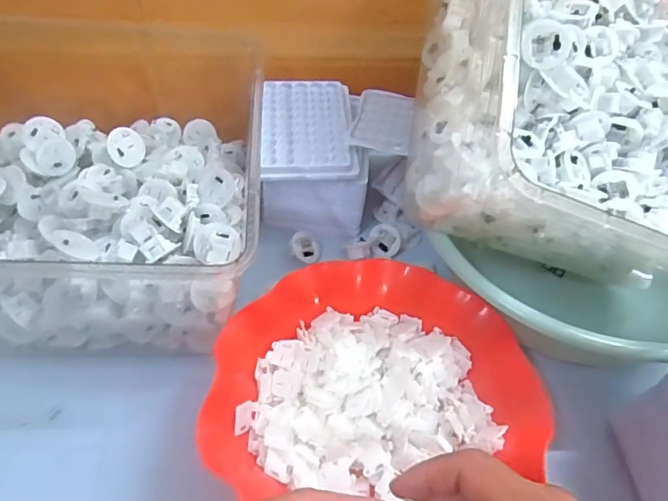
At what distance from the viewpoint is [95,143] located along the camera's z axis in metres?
0.464

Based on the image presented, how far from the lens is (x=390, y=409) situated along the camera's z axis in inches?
14.85

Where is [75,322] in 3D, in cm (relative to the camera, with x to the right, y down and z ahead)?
(-18.2, 5.1, 36.1)

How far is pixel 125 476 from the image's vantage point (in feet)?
1.181

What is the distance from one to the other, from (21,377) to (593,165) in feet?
1.541

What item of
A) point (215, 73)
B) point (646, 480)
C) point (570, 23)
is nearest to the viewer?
point (646, 480)

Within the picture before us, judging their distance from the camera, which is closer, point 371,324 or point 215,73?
point 371,324

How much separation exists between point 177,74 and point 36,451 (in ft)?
1.221

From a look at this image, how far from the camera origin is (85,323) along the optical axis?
1.195 feet

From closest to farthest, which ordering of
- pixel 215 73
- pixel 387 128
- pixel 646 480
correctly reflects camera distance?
1. pixel 646 480
2. pixel 387 128
3. pixel 215 73

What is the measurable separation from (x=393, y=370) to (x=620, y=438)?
0.582ft

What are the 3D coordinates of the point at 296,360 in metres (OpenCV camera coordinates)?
(-0.028, 0.082, 0.379)

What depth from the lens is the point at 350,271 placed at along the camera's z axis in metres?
0.415

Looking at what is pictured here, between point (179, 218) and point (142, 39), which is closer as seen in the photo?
point (179, 218)

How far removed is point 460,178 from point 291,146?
0.187 m

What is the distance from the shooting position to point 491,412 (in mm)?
376

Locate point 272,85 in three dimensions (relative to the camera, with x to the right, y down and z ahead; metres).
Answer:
(-0.062, -0.167, 0.515)

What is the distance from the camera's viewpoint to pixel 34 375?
390mm

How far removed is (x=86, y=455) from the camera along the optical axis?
1.198 ft

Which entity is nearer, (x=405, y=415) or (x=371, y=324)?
(x=405, y=415)

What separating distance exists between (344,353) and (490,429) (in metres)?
0.117

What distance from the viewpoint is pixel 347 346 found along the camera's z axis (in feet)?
1.279
